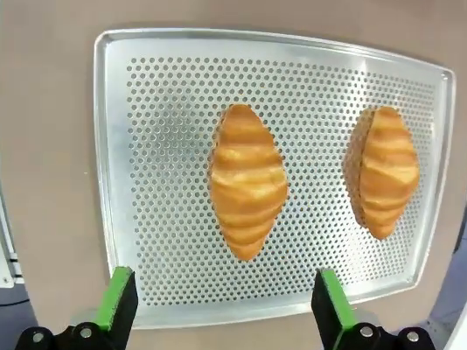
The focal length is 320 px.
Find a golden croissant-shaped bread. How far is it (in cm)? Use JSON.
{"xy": [247, 175], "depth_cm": 26.0}
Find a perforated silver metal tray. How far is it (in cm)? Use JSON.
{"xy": [166, 82], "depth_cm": 27.3}
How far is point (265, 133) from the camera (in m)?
0.269
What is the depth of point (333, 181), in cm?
32.6
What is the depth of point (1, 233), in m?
0.411
